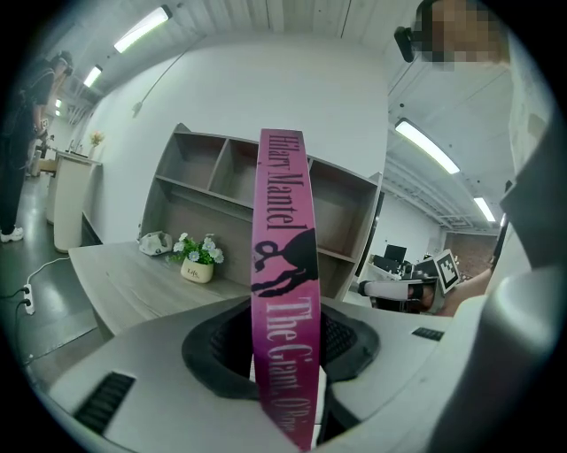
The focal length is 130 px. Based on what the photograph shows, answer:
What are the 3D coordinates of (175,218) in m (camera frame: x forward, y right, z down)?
(0.568, -0.554, -0.037)

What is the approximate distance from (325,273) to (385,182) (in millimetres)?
3560

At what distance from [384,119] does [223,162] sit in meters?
0.89

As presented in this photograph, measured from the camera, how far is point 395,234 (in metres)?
3.03

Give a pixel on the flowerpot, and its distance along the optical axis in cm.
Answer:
(197, 262), 45.2 cm

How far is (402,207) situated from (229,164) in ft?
14.23

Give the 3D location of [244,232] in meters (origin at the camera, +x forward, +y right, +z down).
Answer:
(0.560, -0.176, 0.030)

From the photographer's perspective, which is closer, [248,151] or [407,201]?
[248,151]

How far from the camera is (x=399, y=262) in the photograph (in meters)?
2.37

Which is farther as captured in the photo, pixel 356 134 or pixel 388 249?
pixel 388 249

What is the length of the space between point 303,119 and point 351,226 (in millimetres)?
568

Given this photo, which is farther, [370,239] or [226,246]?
[370,239]

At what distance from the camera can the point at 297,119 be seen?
0.56m

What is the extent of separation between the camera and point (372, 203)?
1.414ft

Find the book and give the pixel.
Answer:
(283, 257)

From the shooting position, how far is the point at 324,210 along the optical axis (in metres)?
0.55

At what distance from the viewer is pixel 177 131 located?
43.3 centimetres

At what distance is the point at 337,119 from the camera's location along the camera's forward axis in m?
0.55

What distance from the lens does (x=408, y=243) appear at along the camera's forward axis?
2989 mm
